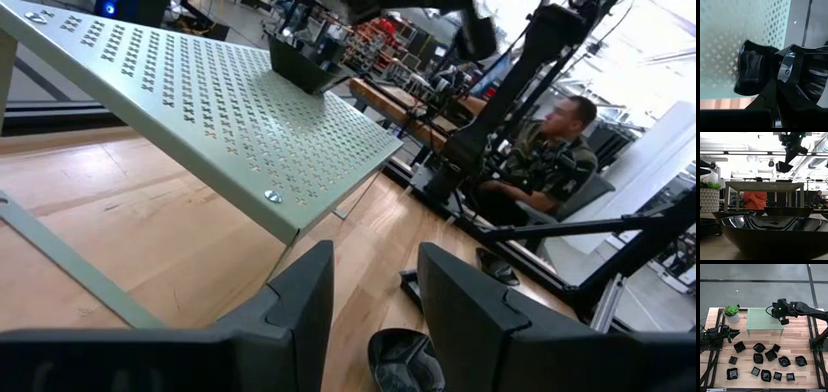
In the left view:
Q1. Give the vertical distance between the gripper's pointing direction and the dark plate near (307, 65) in the hand-mounted camera view. Answer in mm. Leave out the unit. Positive means down.
A1. -61

Q2. Looking at the image, how far left or right of the fingertips is the dark plate near (307, 65) (mm)? Leave out the unit. Use signs: + is right.
A2. -58

Q3. How far is the dark plate near (307, 65) in front of your fingers, counting only the direction they point (mm)? Leave out the unit.
A3. 307

